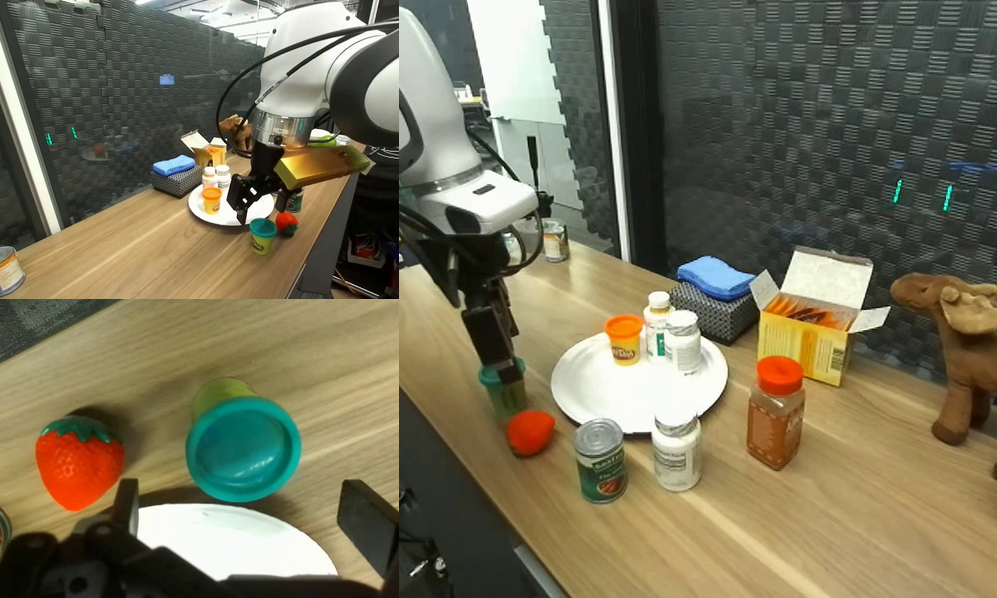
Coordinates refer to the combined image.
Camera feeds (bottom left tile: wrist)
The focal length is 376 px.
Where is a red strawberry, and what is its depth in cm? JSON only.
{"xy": [78, 471], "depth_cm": 18.4}
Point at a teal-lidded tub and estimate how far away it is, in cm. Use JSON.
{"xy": [242, 448], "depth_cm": 17.1}
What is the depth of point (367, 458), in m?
0.232
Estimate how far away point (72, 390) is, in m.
0.209
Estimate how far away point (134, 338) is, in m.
0.197
